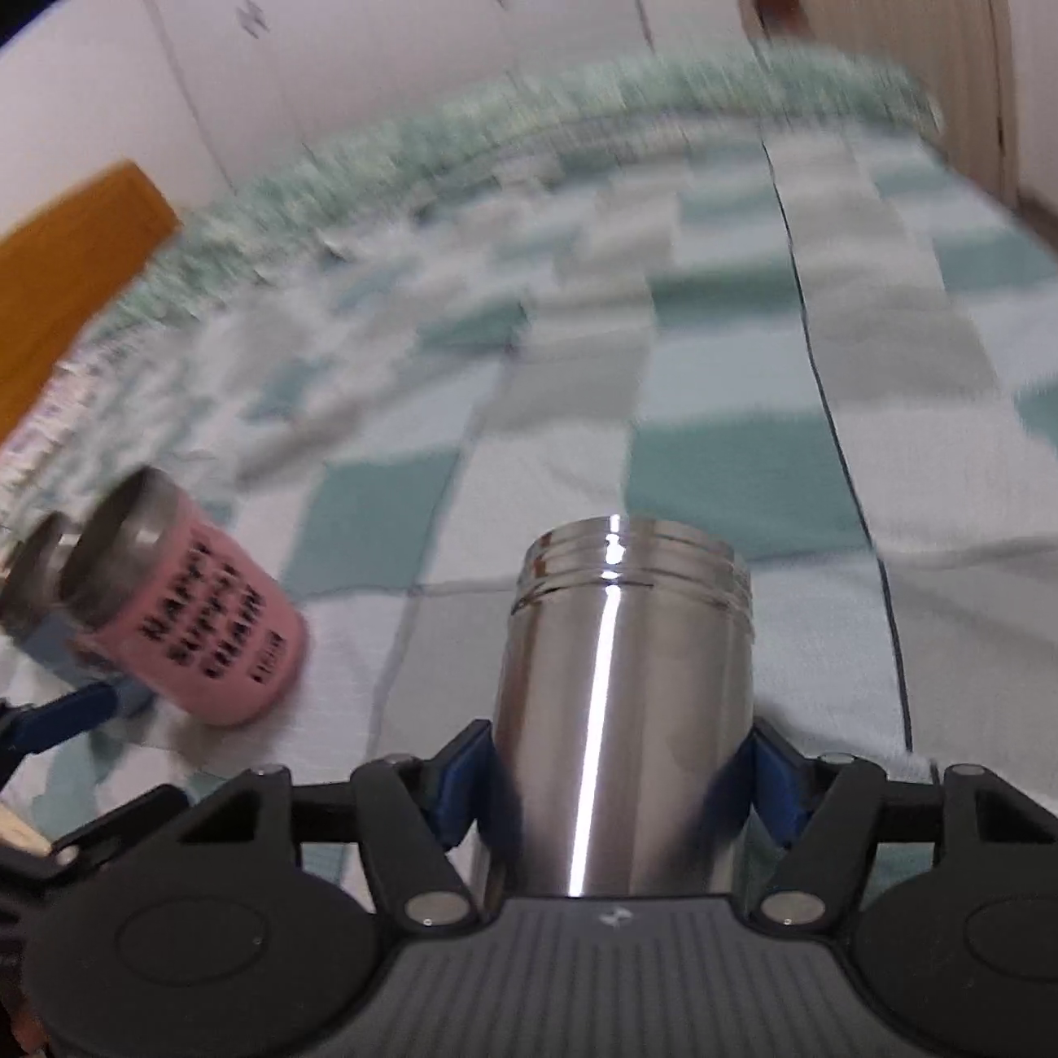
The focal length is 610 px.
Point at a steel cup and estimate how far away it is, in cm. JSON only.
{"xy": [621, 717], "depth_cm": 10.5}
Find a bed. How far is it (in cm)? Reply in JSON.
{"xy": [982, 505], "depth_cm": 20.3}
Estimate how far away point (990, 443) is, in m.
0.221
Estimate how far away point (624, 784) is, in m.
0.100
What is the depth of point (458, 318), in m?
0.428
